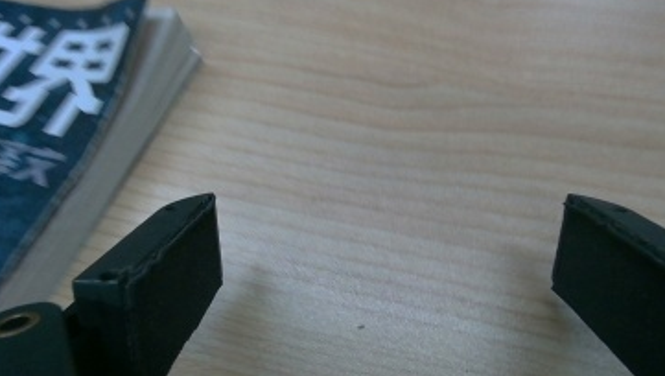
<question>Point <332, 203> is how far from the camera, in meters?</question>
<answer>Around 0.121 m.</answer>
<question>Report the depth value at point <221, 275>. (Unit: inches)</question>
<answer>Roughly 4.3 in from the viewpoint.</answer>
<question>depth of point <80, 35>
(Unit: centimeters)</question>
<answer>I'd estimate 14.1 cm.</answer>
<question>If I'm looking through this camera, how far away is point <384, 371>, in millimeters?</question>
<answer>I'd estimate 98 mm.</answer>
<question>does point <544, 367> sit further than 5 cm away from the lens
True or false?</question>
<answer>true</answer>
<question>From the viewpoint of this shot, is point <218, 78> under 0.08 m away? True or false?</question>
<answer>false</answer>
